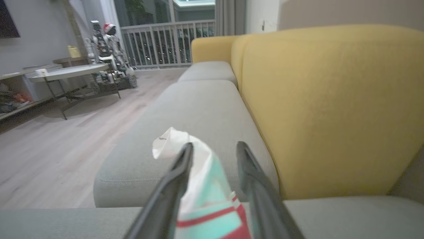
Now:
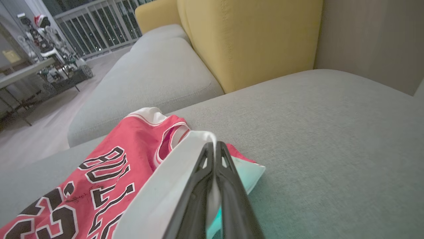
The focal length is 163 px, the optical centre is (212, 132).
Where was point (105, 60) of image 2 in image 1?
[151, 75]
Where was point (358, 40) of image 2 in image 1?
out of view
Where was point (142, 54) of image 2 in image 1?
[193, 93]
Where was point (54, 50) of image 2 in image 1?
[111, 56]
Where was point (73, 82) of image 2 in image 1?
[117, 88]
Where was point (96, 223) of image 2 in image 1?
out of view
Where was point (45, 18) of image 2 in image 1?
[114, 27]
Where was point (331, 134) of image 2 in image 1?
out of view
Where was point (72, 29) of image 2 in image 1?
[132, 41]
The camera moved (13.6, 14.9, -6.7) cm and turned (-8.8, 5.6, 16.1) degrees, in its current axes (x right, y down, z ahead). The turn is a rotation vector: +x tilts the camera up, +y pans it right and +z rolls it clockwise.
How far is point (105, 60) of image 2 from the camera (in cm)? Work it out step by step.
In image 1: (151, 75)
Lens distortion: small
With the camera's turn undone = (151, 75) rotated by (8.8, -5.6, -16.1) degrees = (109, 66)
Shift in y = 66 - 60 = 6 px, too small to triangulate
Estimated depth ~ 332.9 cm
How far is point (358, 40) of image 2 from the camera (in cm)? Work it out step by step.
In image 1: out of view, so can't triangulate
Estimated depth ~ 41.1 cm
